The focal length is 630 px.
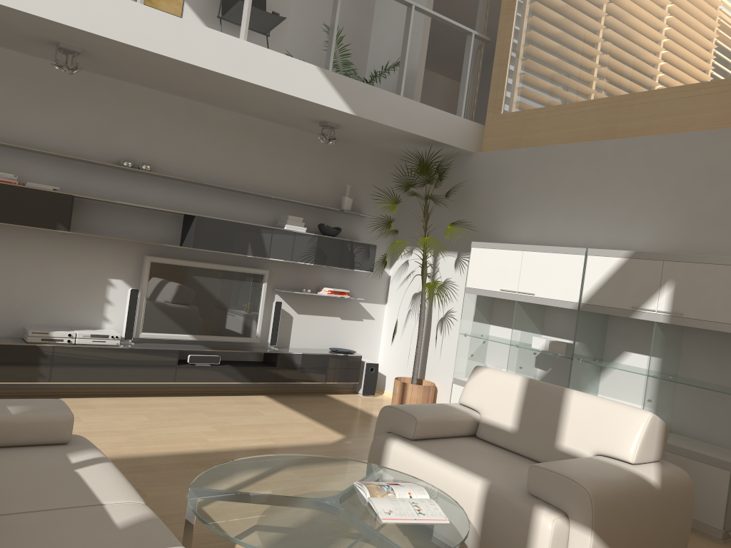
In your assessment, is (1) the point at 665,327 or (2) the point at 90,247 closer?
(1) the point at 665,327

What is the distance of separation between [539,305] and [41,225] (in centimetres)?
409

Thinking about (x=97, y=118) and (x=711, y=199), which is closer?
(x=711, y=199)

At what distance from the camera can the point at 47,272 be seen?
519cm

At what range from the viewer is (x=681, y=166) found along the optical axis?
15.4ft

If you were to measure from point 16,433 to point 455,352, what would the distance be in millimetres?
4386

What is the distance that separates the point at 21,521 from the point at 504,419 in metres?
2.62

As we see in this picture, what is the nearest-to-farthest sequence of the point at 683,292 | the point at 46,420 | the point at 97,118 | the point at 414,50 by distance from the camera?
the point at 46,420 < the point at 683,292 < the point at 97,118 < the point at 414,50

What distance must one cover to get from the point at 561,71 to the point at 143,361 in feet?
14.9

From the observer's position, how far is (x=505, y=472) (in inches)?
129

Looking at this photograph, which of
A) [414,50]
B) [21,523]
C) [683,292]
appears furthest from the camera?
[414,50]

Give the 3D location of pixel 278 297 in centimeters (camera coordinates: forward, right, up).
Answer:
(648, -90, -24)

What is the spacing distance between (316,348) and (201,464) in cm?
284

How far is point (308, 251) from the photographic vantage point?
20.7 feet

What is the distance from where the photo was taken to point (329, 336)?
690 cm

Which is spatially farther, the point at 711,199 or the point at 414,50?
the point at 414,50

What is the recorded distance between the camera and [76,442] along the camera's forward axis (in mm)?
2875

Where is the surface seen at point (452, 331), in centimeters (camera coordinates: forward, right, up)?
(642, 89, -58)

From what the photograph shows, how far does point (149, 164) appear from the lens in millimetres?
5455

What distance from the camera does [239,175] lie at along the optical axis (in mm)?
6120

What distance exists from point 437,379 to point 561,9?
12.3 feet

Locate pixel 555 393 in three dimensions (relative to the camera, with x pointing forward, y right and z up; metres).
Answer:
(3.63, 1.09, -0.69)

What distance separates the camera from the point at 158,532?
2087 mm
